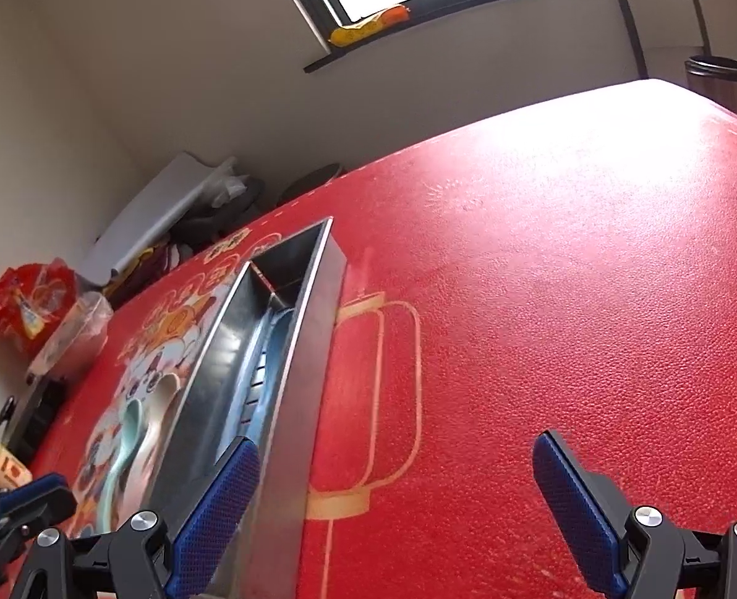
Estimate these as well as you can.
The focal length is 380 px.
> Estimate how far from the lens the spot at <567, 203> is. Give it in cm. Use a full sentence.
Seen from the camera, the spot at <567, 203> lies at a depth of 24 cm.
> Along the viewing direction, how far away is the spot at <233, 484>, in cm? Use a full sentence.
Relative to the camera, the spot at <233, 484> sits at a depth of 9 cm.
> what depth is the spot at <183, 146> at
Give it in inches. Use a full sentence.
Along the camera's viewing axis, the spot at <183, 146> is 48 in out.
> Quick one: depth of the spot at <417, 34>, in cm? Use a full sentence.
The estimated depth of the spot at <417, 34> from the camera is 94 cm.
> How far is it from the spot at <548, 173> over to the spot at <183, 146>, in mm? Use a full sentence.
The actual distance between the spot at <548, 173> and the spot at <183, 146> is close to 1322 mm.
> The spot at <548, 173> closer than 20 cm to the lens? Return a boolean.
False
